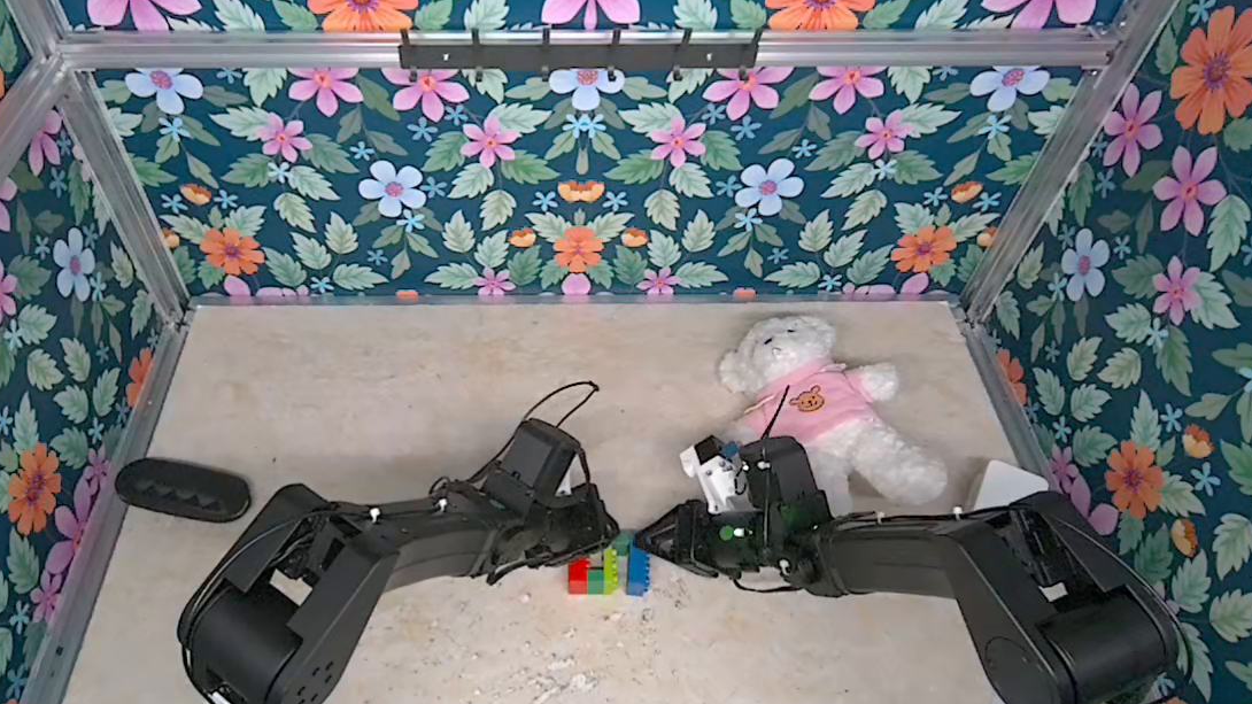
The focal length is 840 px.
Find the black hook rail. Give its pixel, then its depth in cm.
(414, 55), 92.9 cm
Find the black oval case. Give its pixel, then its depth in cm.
(193, 490), 98.5 cm
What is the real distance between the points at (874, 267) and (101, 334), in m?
1.068
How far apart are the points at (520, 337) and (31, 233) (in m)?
0.605
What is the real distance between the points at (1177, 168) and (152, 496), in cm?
118.6
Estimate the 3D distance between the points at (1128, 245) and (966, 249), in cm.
25.1
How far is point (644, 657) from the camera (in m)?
0.898
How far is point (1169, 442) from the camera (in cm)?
90.8
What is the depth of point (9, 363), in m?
0.911
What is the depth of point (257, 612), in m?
0.521
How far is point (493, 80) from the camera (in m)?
1.000
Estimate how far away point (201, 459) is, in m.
1.044
